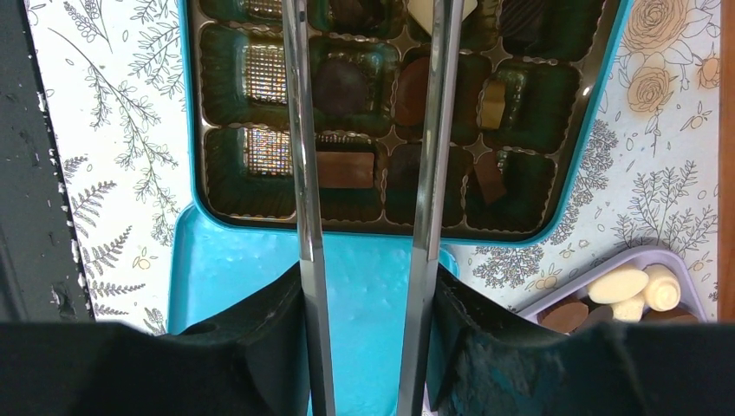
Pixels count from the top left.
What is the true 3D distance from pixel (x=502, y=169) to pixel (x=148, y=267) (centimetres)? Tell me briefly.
Around 23.0 cm.
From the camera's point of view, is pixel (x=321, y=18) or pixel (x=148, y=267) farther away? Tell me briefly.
Pixel (x=148, y=267).
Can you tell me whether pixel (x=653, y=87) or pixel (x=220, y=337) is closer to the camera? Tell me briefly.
Pixel (x=220, y=337) is nearer.
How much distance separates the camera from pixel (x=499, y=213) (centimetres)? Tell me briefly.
Roughly 20.4 cm from the viewpoint.
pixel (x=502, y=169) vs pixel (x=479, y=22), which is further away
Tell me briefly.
I think pixel (x=502, y=169).
